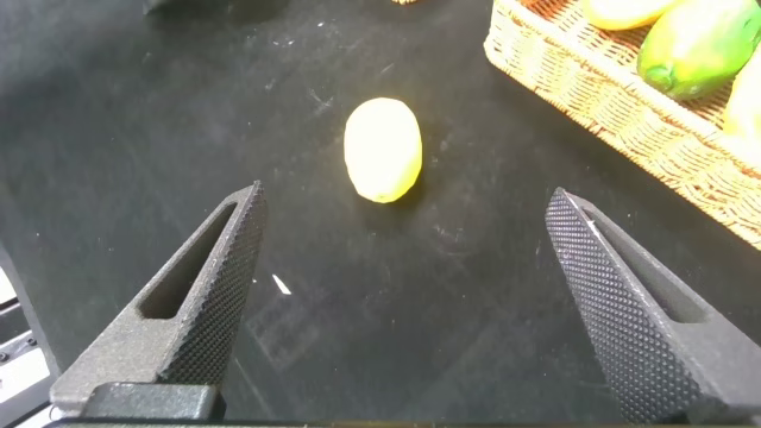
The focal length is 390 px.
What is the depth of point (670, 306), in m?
0.084
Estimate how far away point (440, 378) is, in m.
0.273
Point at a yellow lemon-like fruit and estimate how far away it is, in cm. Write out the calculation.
Location: (382, 137)
Endpoints: (383, 99), (383, 202)
Span in pixels = 202 - 99 = 103 px
Physical span ≈ 8.2 cm
Distance = focal length × physical span / span in pixels = 390 × 8.2 / 103 = 31.0 cm
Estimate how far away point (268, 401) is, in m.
0.291
